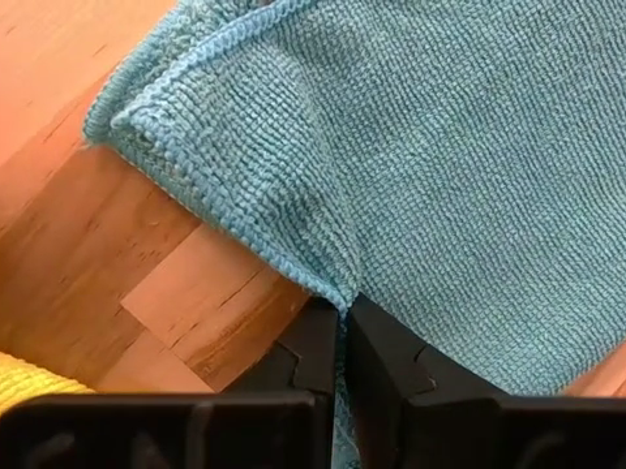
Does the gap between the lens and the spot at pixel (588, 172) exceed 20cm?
No.
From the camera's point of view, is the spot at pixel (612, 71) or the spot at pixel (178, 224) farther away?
The spot at pixel (612, 71).
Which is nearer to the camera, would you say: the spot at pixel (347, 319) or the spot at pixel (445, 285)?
The spot at pixel (347, 319).
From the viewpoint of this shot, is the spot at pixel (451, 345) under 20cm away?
Yes.
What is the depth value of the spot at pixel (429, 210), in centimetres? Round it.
Roughly 13cm.
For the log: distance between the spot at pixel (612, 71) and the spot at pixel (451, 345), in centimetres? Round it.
Roughly 10cm.
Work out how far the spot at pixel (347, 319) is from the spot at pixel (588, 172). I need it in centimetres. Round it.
Roughly 10cm.
